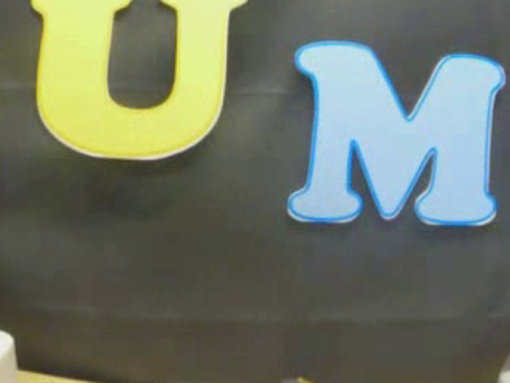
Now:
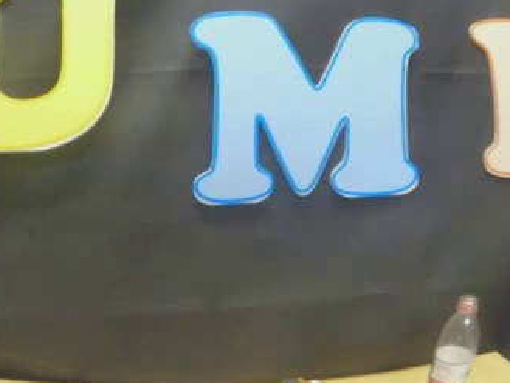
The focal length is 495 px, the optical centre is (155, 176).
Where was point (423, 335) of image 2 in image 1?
[490, 360]
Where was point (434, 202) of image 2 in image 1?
[509, 234]
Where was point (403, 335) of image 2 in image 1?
[471, 359]
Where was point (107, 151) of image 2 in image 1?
[208, 164]
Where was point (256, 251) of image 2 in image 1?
[340, 270]
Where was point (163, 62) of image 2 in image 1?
[267, 84]
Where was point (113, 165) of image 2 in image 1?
[213, 178]
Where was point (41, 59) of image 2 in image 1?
[151, 72]
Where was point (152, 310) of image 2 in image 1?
[236, 321]
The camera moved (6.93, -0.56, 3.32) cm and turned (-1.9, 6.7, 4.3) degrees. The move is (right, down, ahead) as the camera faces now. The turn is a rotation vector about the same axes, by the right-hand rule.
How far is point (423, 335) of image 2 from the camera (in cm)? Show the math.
Match in image 1: (490, 360)
Lens distortion: too large to triangulate
Estimated depth ≈ 79.4 cm
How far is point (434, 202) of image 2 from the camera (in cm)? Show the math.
Match in image 1: (509, 234)
Lens distortion: too large to triangulate
Estimated depth ≈ 75.7 cm
